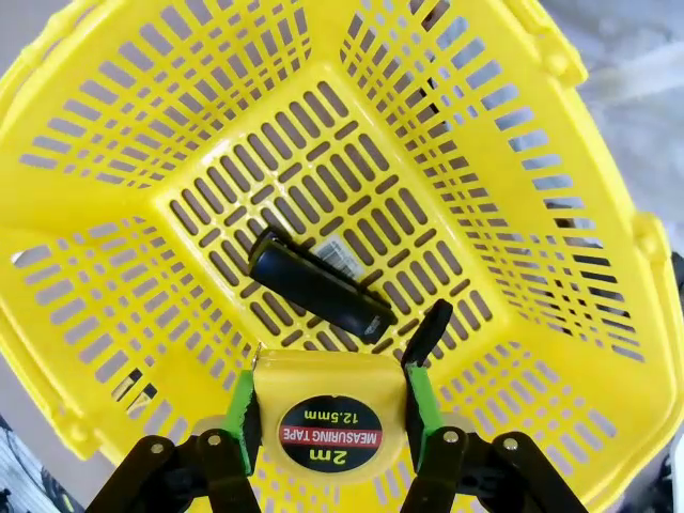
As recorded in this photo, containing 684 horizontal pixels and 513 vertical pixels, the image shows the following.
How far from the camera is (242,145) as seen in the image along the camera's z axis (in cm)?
29.0

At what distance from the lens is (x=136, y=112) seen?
0.180 metres

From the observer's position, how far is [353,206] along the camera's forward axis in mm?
304

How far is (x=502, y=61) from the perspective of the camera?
13.5 centimetres

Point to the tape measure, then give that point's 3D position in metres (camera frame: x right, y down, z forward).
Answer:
[328, 429], at (-0.005, 0.056, 0.125)

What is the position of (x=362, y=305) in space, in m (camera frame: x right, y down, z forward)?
(0.015, 0.028, 0.271)

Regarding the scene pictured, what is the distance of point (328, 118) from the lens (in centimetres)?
29.2

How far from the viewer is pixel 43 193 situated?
16.4 centimetres

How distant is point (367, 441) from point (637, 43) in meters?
0.313

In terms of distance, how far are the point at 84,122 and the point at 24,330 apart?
103mm

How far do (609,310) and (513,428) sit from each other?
111 millimetres

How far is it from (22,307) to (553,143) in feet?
0.809

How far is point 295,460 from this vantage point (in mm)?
125

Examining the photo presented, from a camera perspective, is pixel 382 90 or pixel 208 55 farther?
pixel 382 90

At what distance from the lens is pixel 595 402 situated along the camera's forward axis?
0.206m

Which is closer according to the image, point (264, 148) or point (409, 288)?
point (264, 148)

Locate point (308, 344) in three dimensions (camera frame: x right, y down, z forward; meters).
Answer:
(-0.028, 0.066, 0.320)

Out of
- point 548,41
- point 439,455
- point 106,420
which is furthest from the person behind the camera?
point 106,420
